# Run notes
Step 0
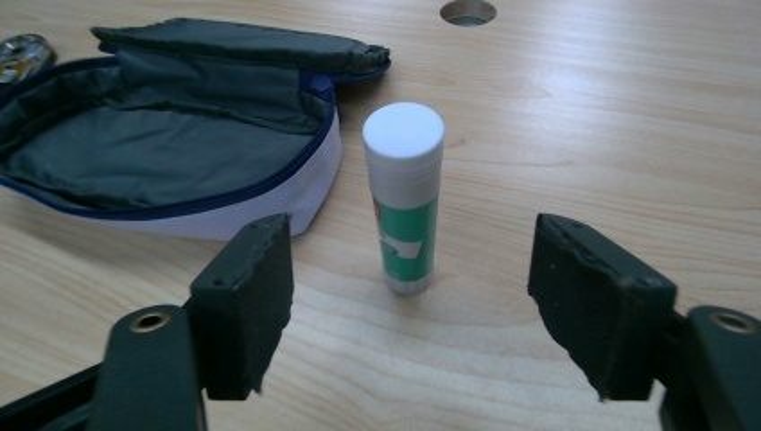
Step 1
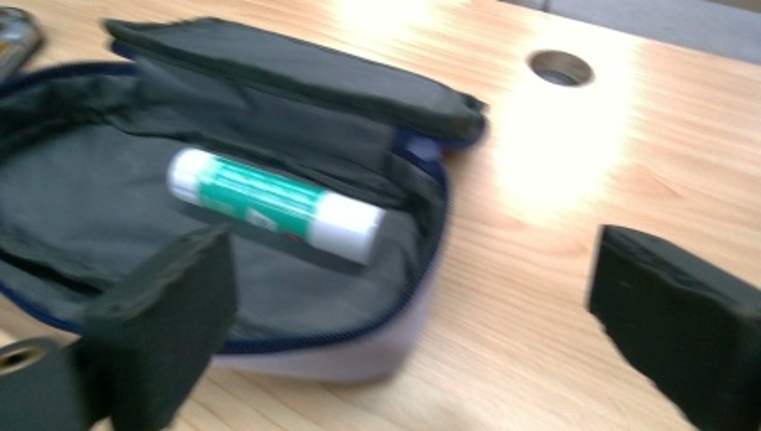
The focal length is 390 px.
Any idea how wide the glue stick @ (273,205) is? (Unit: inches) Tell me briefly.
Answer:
Just about 0.9 inches.
